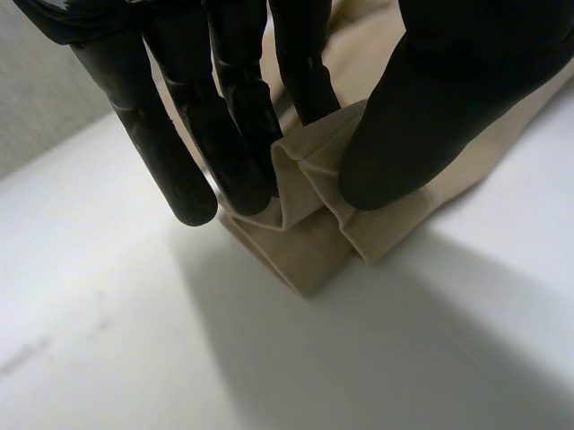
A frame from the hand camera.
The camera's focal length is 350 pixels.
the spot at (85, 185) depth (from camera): 47.2 centimeters
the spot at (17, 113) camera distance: 58.5 centimeters
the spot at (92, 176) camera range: 48.4 centimeters
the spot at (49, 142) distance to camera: 62.2 centimeters
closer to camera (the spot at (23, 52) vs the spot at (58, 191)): The spot at (58, 191)
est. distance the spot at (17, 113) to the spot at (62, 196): 24.0 centimeters
